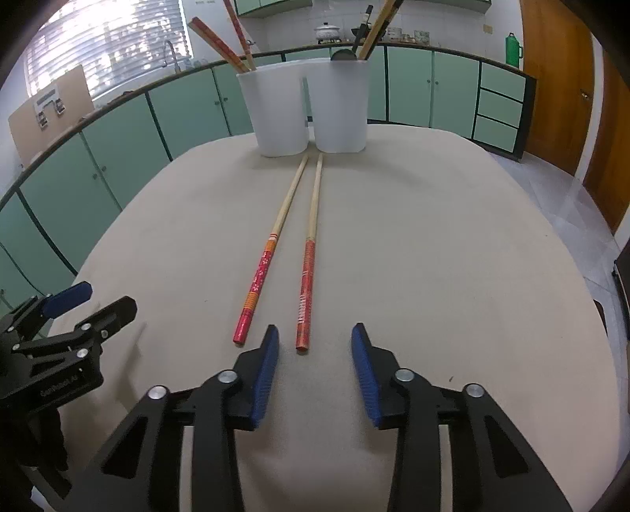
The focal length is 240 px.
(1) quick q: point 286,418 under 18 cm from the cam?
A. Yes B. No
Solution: A
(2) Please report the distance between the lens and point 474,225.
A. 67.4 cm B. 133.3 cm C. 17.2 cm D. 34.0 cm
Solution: C
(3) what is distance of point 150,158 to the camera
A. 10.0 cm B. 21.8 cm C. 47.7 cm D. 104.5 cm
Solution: D
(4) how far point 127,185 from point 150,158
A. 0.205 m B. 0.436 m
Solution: A
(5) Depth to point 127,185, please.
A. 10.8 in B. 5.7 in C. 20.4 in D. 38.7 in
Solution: D
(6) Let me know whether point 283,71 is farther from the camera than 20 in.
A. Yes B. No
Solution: B
